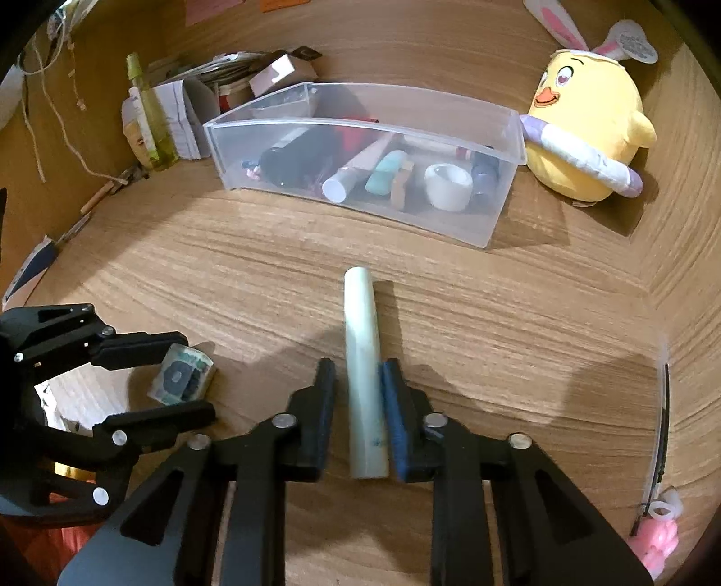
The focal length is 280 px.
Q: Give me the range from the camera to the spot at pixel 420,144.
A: Maybe 14.0 centimetres.
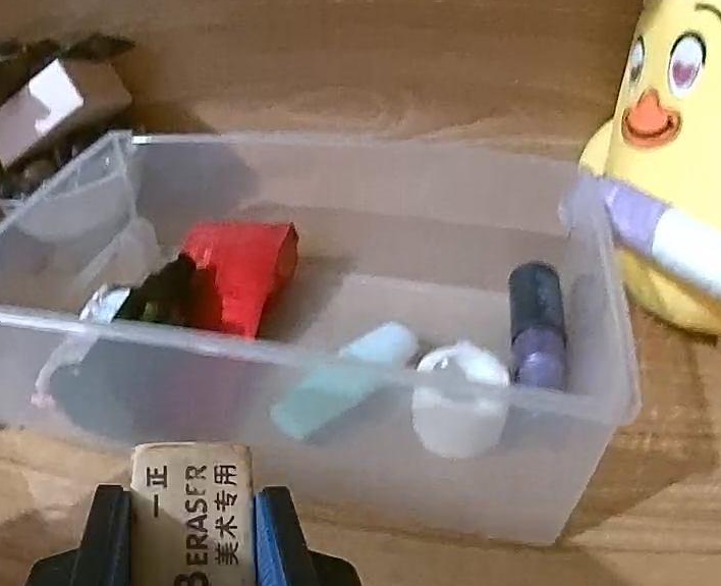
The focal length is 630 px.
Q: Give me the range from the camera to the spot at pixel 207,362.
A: Maybe 18.9 centimetres.
